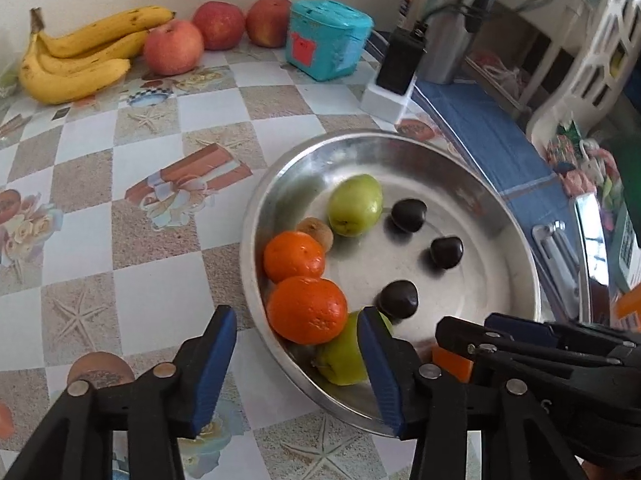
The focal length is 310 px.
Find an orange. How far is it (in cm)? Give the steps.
Position in the image: (306, 308)
Endpoints: (266, 310), (347, 310)
Span in pixels = 347 − 266 = 81 px
True span ≈ 3.8 cm
Depth = focal length × true span ÷ span in pixels = 310 × 3.8 ÷ 81 = 14.5 cm
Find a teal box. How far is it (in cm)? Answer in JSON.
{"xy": [328, 33], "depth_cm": 26.9}
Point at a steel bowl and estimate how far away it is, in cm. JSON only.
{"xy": [493, 277], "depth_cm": 21.4}
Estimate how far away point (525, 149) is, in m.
0.343
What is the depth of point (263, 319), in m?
0.151
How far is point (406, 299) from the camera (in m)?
0.181
